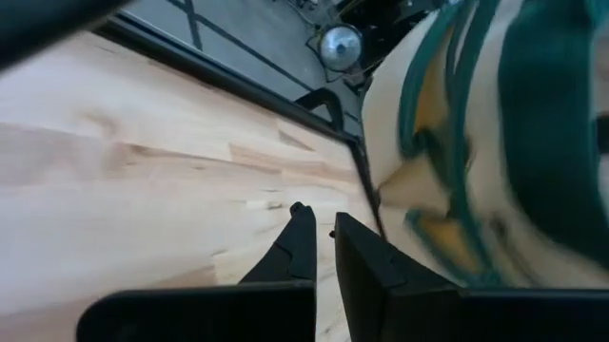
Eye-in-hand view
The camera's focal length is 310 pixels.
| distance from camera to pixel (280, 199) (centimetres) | 38.1 |
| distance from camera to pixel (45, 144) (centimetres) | 18.5 |
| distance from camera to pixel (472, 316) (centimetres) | 3.6 |
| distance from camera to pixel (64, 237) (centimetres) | 17.5 |
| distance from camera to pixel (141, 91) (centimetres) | 26.2 |
